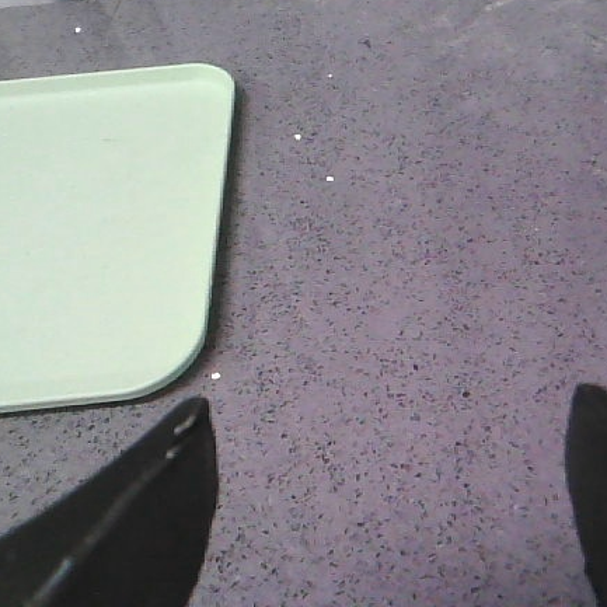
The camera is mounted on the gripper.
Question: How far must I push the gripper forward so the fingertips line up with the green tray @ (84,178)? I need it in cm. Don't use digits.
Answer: thirty-one centimetres

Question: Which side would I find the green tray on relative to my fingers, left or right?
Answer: left

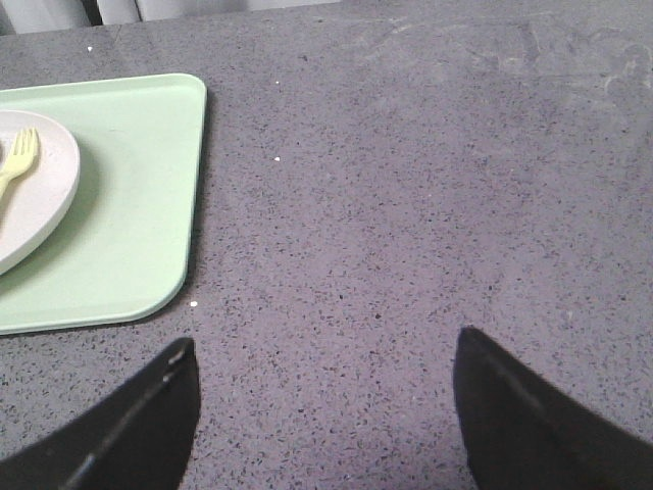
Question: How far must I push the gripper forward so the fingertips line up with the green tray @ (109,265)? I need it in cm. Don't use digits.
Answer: twenty-two centimetres

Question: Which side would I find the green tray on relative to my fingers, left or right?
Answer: left

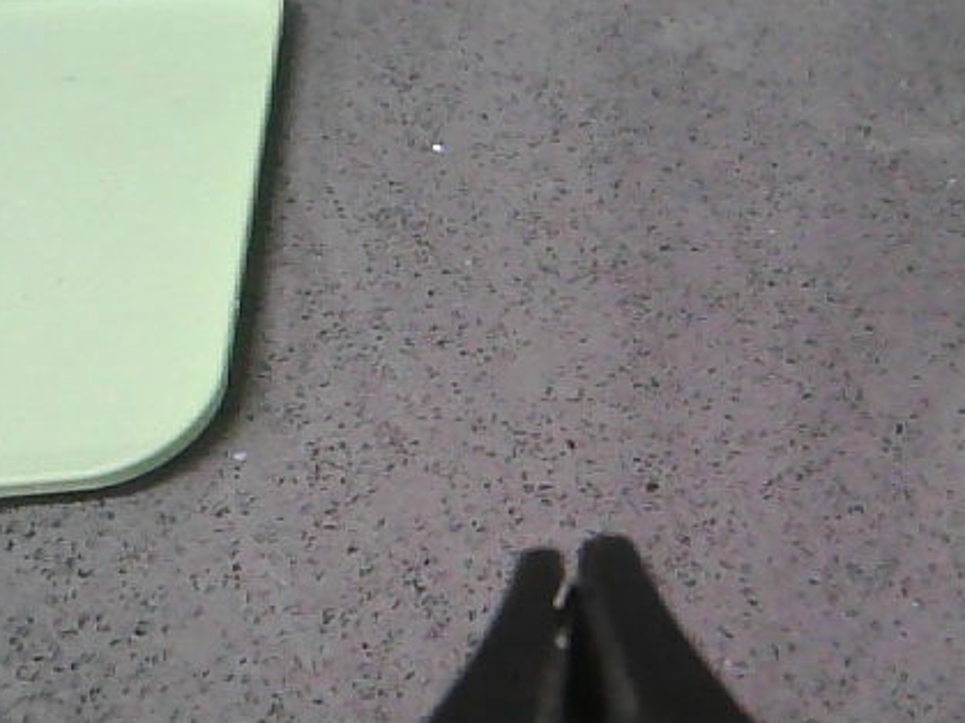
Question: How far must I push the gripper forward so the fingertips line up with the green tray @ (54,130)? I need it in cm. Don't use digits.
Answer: thirty-two centimetres

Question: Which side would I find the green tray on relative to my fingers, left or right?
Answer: left

